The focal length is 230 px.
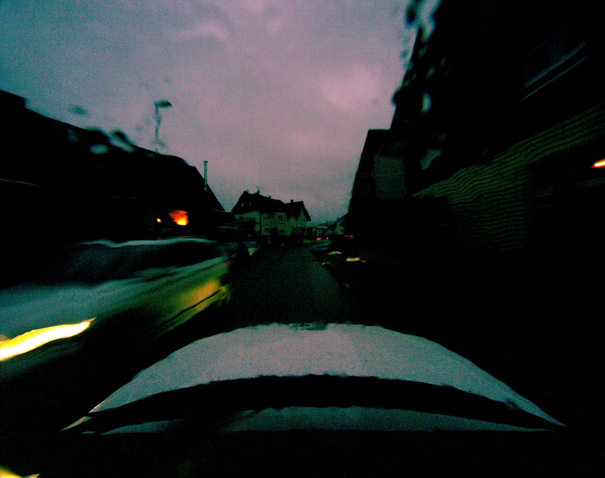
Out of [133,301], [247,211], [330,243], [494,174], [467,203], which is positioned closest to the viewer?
[133,301]

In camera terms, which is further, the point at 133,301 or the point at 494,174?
the point at 494,174

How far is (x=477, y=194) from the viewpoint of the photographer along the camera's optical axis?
23.5ft

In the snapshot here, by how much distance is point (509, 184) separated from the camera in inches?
241

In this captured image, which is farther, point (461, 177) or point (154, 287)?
point (461, 177)

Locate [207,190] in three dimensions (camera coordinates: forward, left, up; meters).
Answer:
(20.21, 8.86, 4.16)

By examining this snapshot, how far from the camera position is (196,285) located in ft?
12.5

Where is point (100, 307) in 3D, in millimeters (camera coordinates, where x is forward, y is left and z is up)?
(2406, 2190, -734)

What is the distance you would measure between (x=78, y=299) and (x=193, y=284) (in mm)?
1401

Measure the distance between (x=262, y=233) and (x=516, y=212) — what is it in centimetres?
4382

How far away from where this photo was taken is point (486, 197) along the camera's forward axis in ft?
22.5

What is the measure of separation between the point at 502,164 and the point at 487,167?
541 millimetres

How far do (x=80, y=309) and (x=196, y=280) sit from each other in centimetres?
157

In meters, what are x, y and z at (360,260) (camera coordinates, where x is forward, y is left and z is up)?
(13.42, -3.16, -1.35)

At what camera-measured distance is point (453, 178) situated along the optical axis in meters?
8.22

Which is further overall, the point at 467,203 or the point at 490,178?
the point at 467,203

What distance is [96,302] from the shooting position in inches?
96.1

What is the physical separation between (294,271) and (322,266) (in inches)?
99.7

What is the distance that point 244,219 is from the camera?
47.0m

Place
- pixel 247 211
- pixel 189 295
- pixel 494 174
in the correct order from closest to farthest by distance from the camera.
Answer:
1. pixel 189 295
2. pixel 494 174
3. pixel 247 211

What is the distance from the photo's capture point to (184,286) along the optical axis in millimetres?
3507

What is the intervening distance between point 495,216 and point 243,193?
155 ft

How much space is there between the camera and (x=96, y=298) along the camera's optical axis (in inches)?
98.7
